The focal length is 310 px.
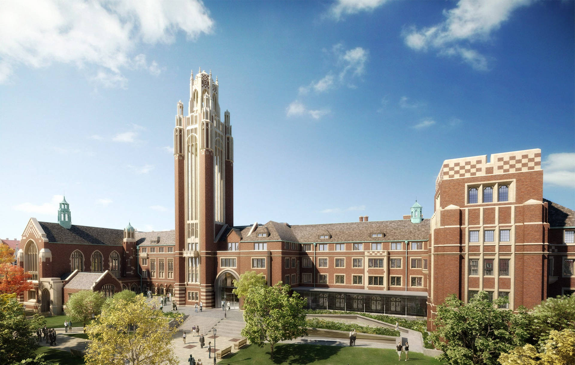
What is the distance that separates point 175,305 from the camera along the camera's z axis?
5650cm

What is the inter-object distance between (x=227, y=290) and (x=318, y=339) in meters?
24.8

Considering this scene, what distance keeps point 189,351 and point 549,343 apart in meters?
35.4

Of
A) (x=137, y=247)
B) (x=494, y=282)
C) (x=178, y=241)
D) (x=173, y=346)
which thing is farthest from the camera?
(x=137, y=247)

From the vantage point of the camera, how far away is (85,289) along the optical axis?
54812 millimetres

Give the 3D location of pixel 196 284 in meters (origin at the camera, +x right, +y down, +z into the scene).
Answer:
(-17.76, 19.89, 60.72)

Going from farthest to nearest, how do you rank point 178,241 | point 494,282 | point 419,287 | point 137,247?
point 137,247, point 178,241, point 419,287, point 494,282

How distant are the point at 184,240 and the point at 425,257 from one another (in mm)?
45305

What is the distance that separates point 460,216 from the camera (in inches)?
1348

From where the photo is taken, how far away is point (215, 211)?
6438 cm

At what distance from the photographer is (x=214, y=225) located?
61844 millimetres

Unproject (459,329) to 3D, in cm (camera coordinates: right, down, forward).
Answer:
(1385, 1186, 2514)

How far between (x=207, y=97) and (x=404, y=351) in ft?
185

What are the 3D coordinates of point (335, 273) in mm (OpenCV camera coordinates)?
(9146, 17380, 59312)

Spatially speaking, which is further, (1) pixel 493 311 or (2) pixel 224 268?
(2) pixel 224 268

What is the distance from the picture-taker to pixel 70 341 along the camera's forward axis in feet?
136

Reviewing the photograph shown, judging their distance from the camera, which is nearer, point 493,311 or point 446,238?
point 493,311

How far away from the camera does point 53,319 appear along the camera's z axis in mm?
53031

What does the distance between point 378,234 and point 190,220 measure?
36.6 meters

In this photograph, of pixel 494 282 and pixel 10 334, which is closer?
pixel 10 334

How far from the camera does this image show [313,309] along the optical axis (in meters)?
53.9

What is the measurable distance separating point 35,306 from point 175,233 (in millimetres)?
28076

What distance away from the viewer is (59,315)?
56.7 m
